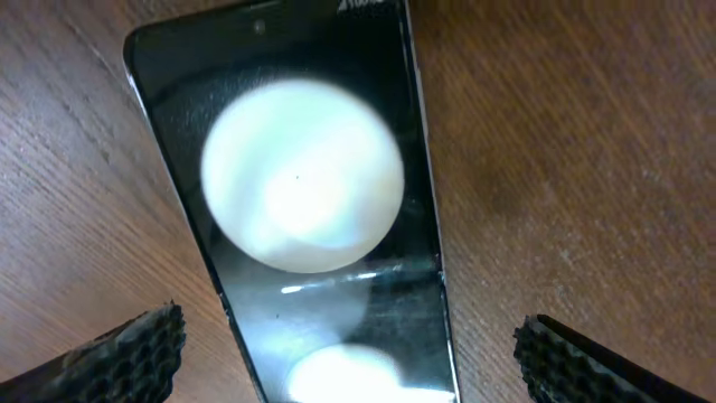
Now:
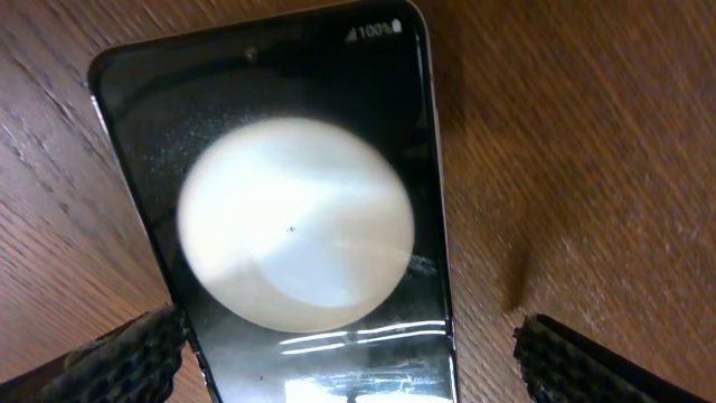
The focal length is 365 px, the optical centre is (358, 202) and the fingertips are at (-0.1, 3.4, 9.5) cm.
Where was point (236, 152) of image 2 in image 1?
[249, 111]
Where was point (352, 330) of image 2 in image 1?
[355, 269]
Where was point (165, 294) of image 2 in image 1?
[190, 237]
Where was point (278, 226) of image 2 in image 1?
[285, 174]
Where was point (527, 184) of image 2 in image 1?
[509, 132]
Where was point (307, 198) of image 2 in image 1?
[310, 149]
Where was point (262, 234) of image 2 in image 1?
[272, 181]
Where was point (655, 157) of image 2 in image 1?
[620, 107]
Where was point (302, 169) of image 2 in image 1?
[306, 124]
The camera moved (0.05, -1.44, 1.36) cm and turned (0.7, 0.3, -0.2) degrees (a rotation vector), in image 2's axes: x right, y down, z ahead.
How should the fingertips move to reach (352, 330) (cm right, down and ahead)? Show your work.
Same point in image 1: (355, 269)
Lens distortion: small
With the camera's turn undone = (355, 269) rotated by (-0.7, -0.3, 0.2) degrees = (353, 274)
Parallax in y = 274 - 330 = -56 px
Pixels from centre = 274 - 202 = 72 px
Depth = (focal length * move down - pixels from centre * move ahead) / parallax = (365 * (-1.44) - 72 * 1.36) / (-56) = (-525.6 - 97.92) / (-56) = -623.52 / (-56) = 11.1 cm
Right of the camera = (x - centre x) * depth / focal length = (352 - 358) * 11.1 / 365 = -0.2 cm
Down from the camera = (y - centre y) * depth / focal length = (330 - 202) * 11.1 / 365 = 3.9 cm
From the fingertips = (right, down, depth) - fingertips = (-0.2, 3.9, 11.1) - (-0.1, 3.4, 9.5) = (-0.1, 0.5, 1.6) cm
Between the fingers? maybe
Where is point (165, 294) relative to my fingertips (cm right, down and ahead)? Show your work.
Same point in image 1: (190, 237)
Lens distortion: small
With the camera's turn undone = (190, 237) rotated by (-0.7, -0.3, 0.2) degrees = (187, 241)
Parallax in y = 241 - 294 = -53 px
Pixels from centre = 241 - 202 = 39 px
Depth = (focal length * move down - pixels from centre * move ahead) / parallax = (365 * (-1.44) - 39 * 1.36) / (-53) = (-525.6 - 53.04) / (-53) = -578.64 / (-53) = 10.9 cm
Right of the camera = (x - centre x) * depth / focal length = (165 - 358) * 10.9 / 365 = -5.8 cm
Down from the camera = (y - centre y) * depth / focal length = (294 - 202) * 10.9 / 365 = 2.7 cm
From the fingertips = (right, down, depth) - fingertips = (-5.8, 2.7, 10.9) - (-0.1, 3.4, 9.5) = (-5.7, -0.7, 1.4) cm
Between the fingers? no
